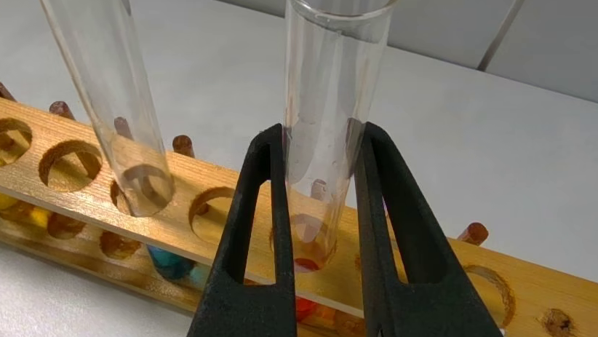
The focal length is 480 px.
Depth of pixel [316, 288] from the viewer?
In camera coordinates, pixel [316, 288] has a depth of 0.154 meters.

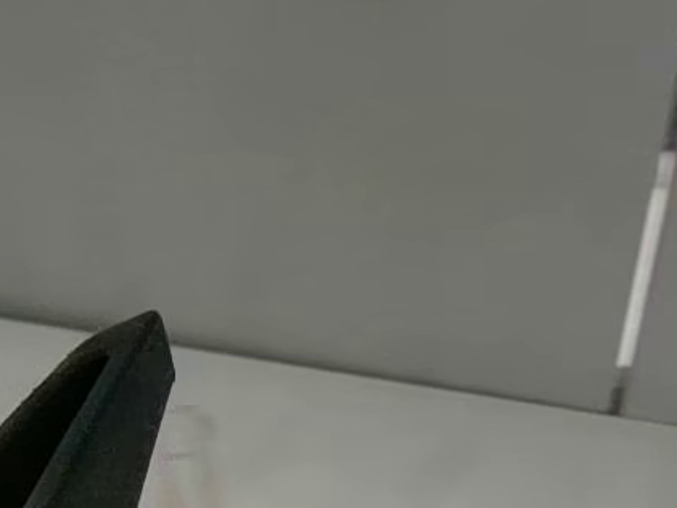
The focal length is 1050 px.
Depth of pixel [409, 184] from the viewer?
In camera coordinates, pixel [409, 184] has a depth of 0.471 meters.

